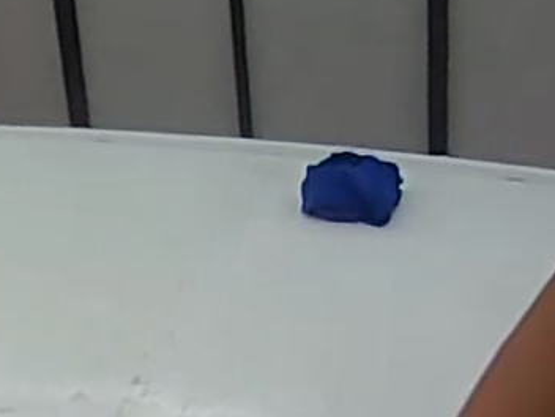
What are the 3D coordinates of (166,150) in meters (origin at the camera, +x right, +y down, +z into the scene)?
(-0.131, -0.068, 1.273)

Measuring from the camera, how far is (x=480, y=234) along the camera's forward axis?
1.116 meters

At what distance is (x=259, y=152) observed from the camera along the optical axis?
49.31 inches

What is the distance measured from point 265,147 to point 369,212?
29.8cm

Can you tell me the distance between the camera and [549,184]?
109.2cm

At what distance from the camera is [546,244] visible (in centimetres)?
110.5

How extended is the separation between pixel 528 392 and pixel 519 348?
0.090 feet

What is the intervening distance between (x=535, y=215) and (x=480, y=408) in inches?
25.07

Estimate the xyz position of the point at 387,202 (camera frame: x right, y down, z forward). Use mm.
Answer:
(99, -5, 963)

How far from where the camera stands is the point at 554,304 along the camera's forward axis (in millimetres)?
487

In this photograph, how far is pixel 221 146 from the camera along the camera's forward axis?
128.5cm

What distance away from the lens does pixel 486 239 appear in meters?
1.117

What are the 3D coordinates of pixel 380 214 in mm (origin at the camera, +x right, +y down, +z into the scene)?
(94, 5, 968)

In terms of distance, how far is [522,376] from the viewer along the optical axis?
0.473 m

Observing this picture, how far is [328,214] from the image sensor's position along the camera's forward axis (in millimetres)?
985
